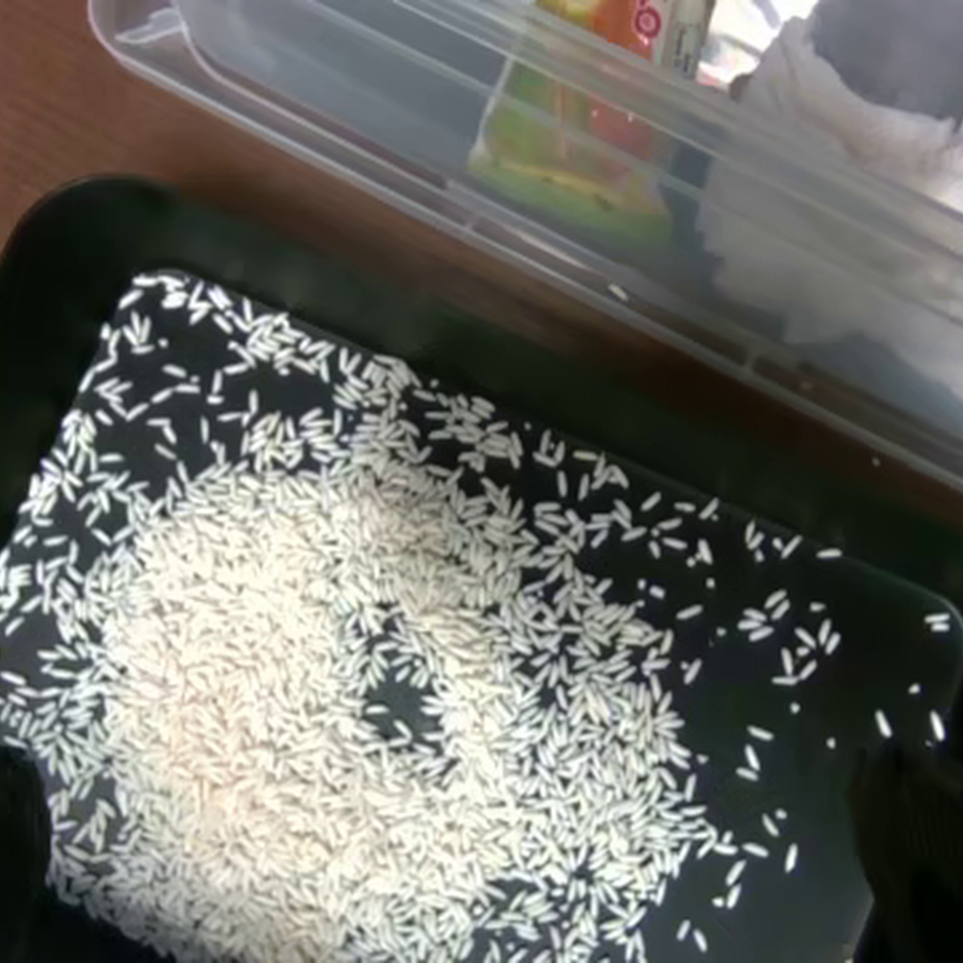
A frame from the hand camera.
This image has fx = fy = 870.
Input: Check: the black tray at (111, 228) lies to the left of the end effector? Yes or no?
Output: Yes
Input: In the wrist-mounted camera's picture, how far above or below the tool's aim does the black tray at (111, 228) appear? No need to be exact.
Output: A correction of 3 cm up.
Input: What is the projected distance from the fingertips to the black tray at (111, 228) along the approach direction? No need to be exact.
Output: Roughly 15 cm.
